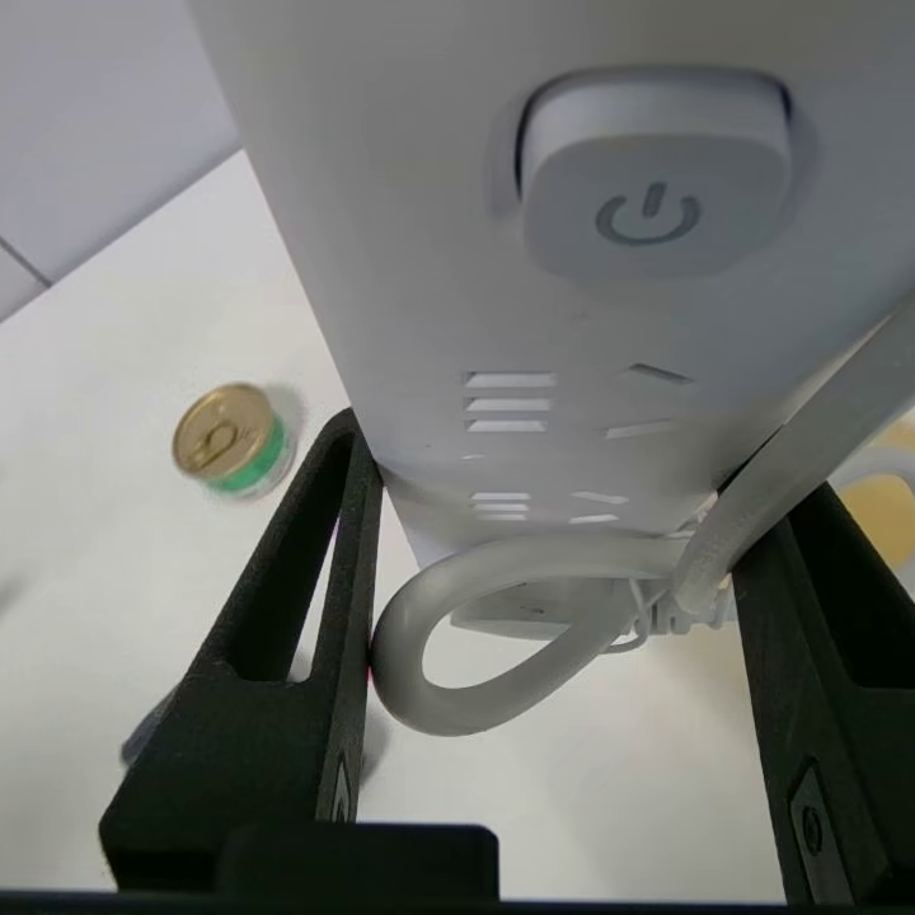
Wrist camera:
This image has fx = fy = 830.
Q: how wide the rounded power button at (x=655, y=173) is (cm)? Reply in plain English.
A: Probably around 1.8 cm.
Q: The rounded power button at (x=655, y=173) — depth (cm)? Reply in plain English.
A: The rounded power button at (x=655, y=173) sits about 5.6 cm away.
